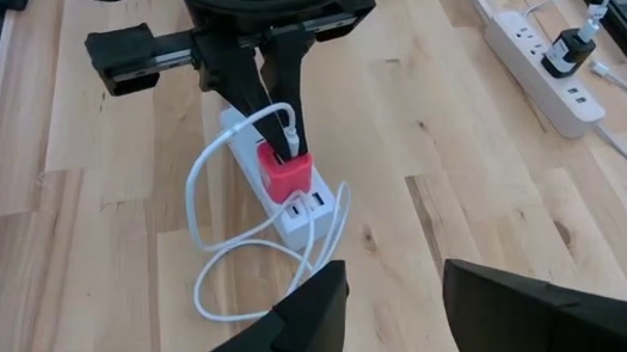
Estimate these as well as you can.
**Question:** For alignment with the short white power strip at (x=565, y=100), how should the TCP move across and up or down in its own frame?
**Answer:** Right: 20.9 cm, up: 1.9 cm

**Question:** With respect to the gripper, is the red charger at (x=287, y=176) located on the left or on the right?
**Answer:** Left

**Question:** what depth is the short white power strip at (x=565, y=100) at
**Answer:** Around 40.7 cm

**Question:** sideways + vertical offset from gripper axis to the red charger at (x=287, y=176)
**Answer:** Left: 6.1 cm, down: 2.0 cm

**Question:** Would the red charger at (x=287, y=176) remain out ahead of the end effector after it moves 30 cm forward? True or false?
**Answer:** False

